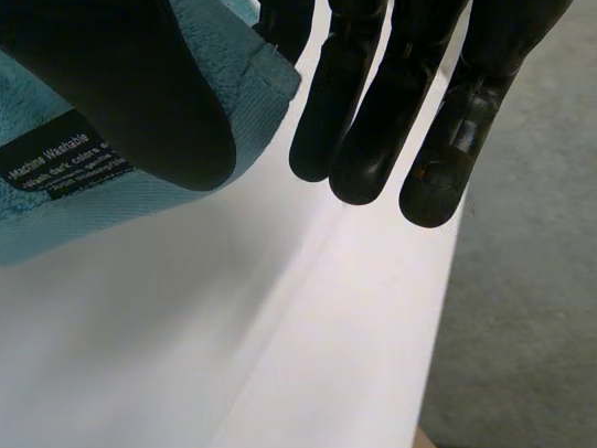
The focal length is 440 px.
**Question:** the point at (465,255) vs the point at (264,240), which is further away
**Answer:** The point at (465,255)

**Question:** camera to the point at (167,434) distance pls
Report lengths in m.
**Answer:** About 0.178 m

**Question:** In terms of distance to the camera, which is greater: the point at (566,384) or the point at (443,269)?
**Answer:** The point at (566,384)

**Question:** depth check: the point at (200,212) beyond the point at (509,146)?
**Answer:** No

